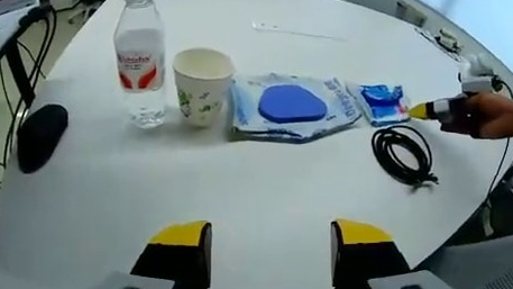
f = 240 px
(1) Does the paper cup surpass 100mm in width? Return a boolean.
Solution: false
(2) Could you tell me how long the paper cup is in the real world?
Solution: 94mm
